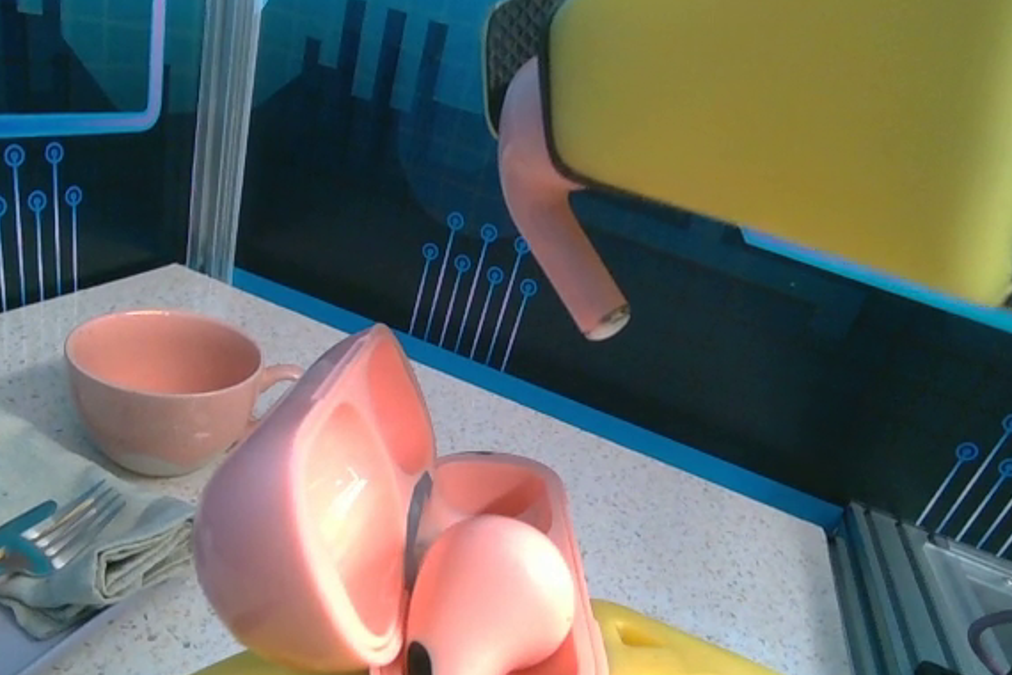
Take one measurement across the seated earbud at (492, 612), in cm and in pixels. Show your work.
Actual size: about 1.4 cm
Endpoints: (409, 612), (572, 612)
Size in pixels = 572 - 409 = 163 px
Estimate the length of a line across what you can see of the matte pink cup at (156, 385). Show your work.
Actual size: about 11.5 cm
Endpoints: (100, 447), (217, 320)
Size in pixels = sqrt((217 - 100)^2 + (447 - 320)^2) = 173 px
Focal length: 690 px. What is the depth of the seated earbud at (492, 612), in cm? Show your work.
Depth = focal length * actual size / size in pixels = 690 * 1.4 / 163 = 5.9 cm
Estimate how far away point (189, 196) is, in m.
0.75
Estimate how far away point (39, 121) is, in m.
0.55
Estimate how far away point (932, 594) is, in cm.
55.3
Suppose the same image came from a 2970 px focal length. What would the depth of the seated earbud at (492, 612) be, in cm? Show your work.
Depth = focal length * actual size / size in pixels = 2970 * 1.4 / 163 = 25.5 cm
